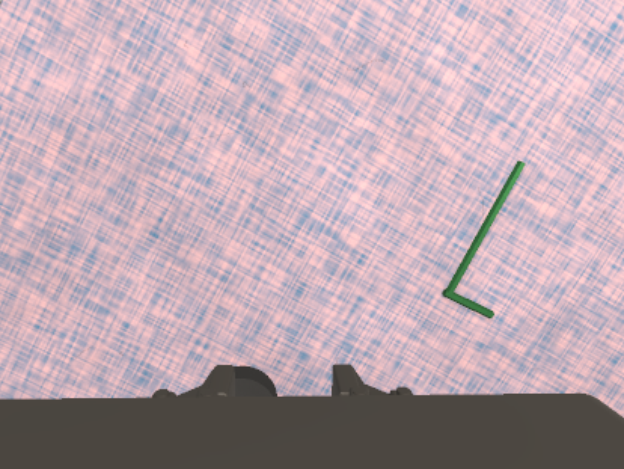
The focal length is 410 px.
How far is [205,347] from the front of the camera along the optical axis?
0.22 meters

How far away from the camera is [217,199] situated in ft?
0.68

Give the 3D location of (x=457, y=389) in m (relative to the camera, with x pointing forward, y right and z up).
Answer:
(0.236, 0.081, -0.087)

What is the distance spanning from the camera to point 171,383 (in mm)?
224

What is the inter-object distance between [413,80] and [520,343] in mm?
154

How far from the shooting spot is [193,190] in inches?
8.15

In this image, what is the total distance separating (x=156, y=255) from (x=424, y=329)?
14.9cm

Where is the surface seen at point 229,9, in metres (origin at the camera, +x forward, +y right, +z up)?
(0.193, -0.040, 0.108)

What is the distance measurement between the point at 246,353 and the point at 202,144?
0.11 m

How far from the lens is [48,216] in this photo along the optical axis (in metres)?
0.20

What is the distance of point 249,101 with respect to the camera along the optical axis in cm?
20.1

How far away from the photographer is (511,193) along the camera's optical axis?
0.718ft

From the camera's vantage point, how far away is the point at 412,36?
20.1cm

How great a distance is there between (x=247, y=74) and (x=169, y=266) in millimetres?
105
